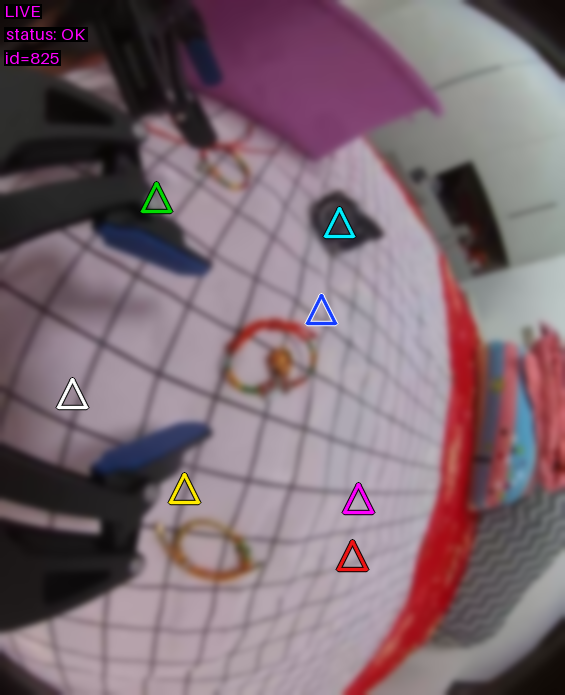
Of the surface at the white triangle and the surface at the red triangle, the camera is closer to the surface at the white triangle.
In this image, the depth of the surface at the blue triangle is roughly 235 mm.
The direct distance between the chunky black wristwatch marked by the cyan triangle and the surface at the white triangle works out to 268 mm.
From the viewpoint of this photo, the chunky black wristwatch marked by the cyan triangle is 245 mm away.
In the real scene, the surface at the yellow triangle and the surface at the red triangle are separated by 226 mm, point to point.
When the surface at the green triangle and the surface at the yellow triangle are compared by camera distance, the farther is the surface at the yellow triangle.
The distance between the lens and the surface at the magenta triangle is 238 mm.
